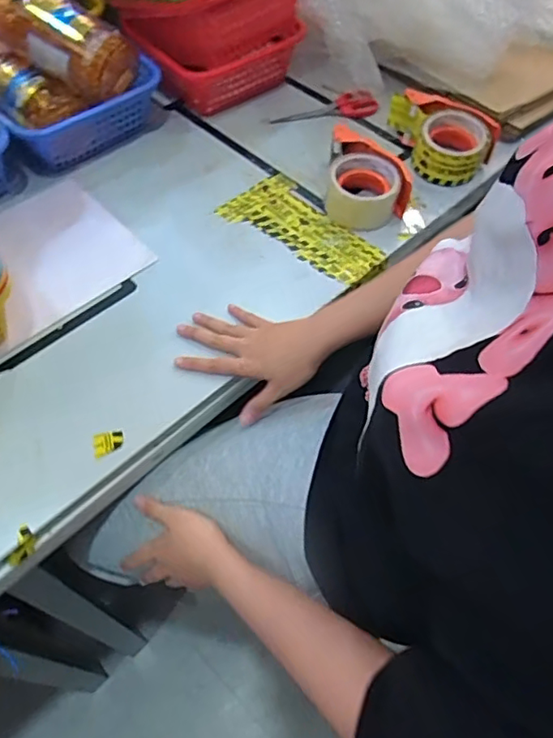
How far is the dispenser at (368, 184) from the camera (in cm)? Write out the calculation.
Edges: (346, 125), (347, 229)
Actual span ≈ 13.7 cm
Span in pixels = √((347 - 346)² + (229 - 125)²) = 104 px
Focal length ≈ 560 px
Distance from the camera = focal length × actual span / span in pixels = 560 × 13.7 / 104 = 73.8 cm
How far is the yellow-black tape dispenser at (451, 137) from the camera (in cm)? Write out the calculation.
Edges: (387, 117), (489, 159)
Actual span ≈ 15.1 cm
Span in pixels = √((489 - 387)² + (159 - 117)²) = 110 px
Distance from the camera = focal length × actual span / span in pixels = 560 × 15.1 / 110 = 76.9 cm
